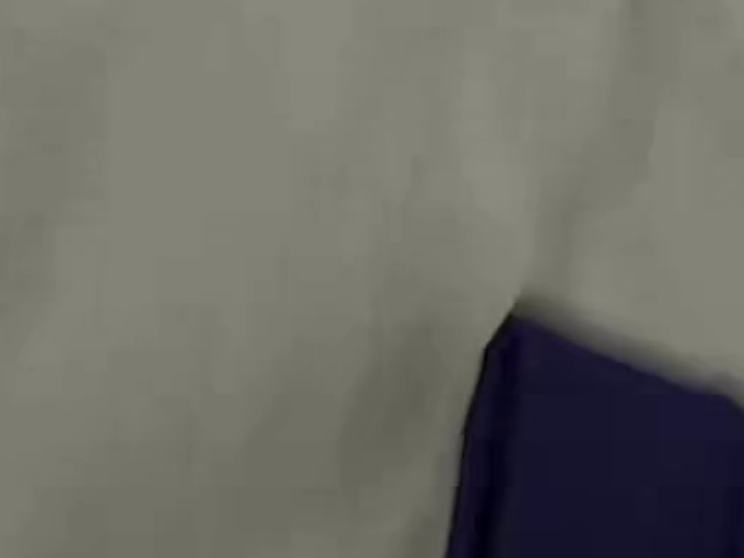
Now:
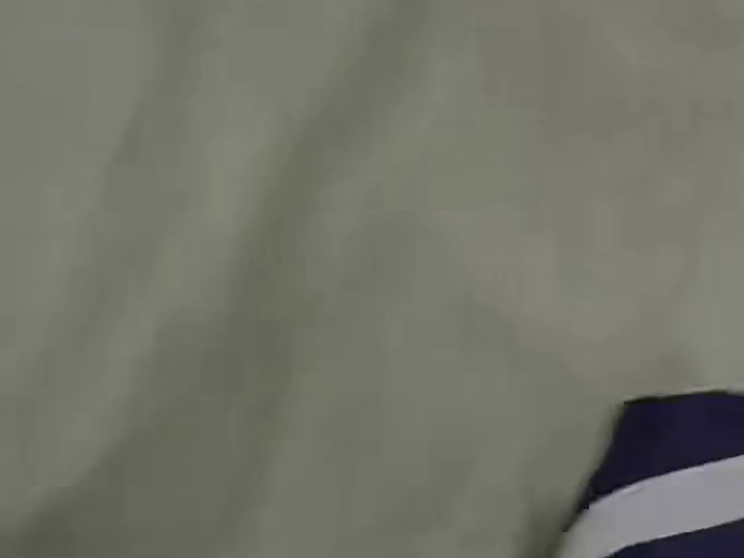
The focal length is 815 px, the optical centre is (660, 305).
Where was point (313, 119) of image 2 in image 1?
[568, 192]
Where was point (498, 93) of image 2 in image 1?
[726, 155]
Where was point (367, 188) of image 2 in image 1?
[627, 258]
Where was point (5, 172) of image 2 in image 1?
[274, 260]
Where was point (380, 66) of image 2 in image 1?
[620, 134]
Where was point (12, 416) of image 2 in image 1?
[310, 512]
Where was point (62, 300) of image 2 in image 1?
[351, 389]
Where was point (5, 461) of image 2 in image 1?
out of view
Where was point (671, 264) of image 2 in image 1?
out of view
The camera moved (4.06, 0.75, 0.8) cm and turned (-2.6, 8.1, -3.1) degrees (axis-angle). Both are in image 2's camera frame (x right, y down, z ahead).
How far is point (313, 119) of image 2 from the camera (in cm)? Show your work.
Same point in image 1: (568, 192)
Lens distortion: too large to triangulate
Depth ≈ 20.6 cm
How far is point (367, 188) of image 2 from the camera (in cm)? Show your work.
Same point in image 1: (627, 258)
Lens distortion: too large to triangulate
Depth ≈ 21.3 cm
